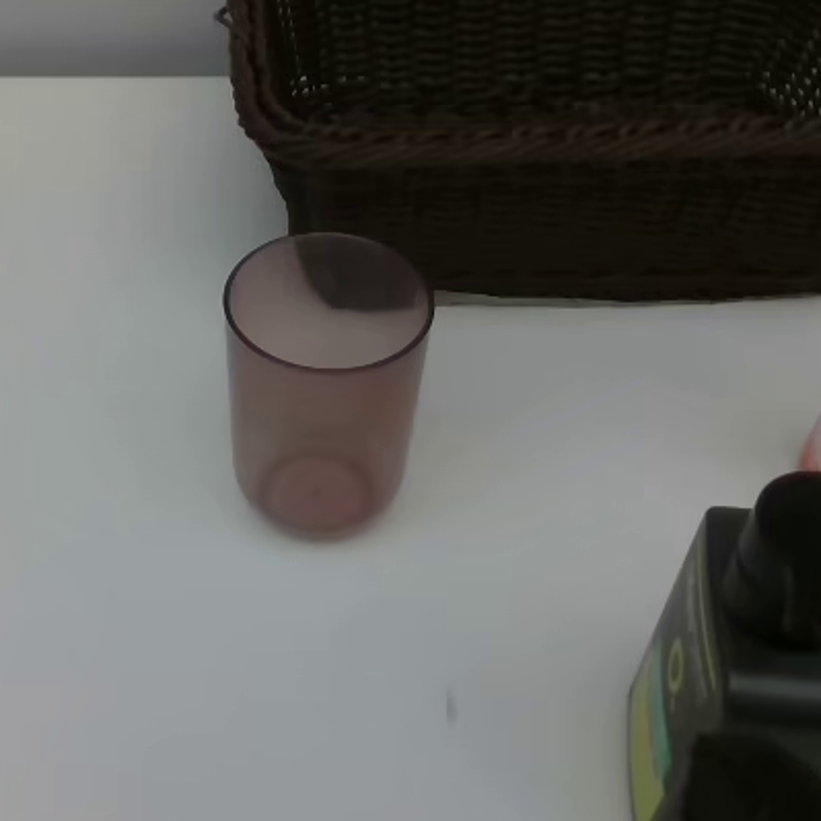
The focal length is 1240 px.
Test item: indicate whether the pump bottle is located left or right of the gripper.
Right.
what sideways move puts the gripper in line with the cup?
Right: 1.9 cm.
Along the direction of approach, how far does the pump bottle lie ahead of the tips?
16.4 cm.
